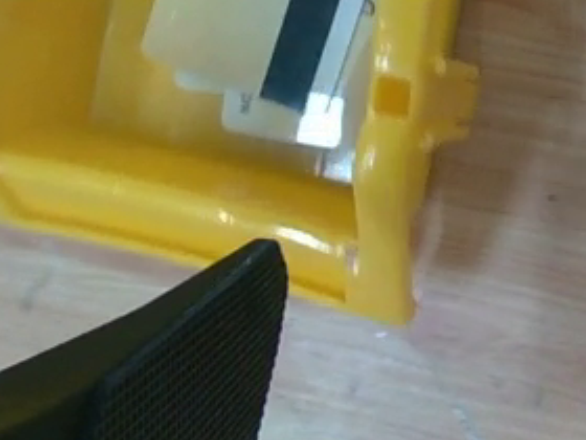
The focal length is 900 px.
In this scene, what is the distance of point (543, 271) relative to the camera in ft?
0.771

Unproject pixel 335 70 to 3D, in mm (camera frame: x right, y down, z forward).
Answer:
(11, -37, 225)

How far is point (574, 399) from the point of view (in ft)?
0.773

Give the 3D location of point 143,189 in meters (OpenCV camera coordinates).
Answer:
(-0.033, -0.008, 0.223)

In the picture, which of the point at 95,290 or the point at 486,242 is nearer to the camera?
the point at 486,242

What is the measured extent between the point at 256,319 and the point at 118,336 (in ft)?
0.101

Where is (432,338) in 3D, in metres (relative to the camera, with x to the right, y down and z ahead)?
(0.039, 0.032, 0.249)

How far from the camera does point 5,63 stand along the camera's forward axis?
0.232 meters

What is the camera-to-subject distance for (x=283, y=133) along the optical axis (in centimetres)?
23.5

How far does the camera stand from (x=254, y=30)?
23.0cm

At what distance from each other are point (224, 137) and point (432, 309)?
0.237 feet

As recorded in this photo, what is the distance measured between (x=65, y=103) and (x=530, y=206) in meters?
0.125

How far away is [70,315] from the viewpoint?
0.289m

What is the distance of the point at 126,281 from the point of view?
281 millimetres

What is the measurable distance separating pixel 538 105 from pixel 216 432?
14.1cm

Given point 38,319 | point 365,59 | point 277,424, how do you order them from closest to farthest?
point 365,59
point 277,424
point 38,319

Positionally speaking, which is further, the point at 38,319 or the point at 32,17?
the point at 38,319

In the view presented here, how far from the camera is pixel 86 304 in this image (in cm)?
28.7

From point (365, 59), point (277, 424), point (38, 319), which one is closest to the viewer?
point (365, 59)

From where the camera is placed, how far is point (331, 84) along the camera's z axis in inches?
8.91

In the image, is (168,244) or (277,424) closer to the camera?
(168,244)
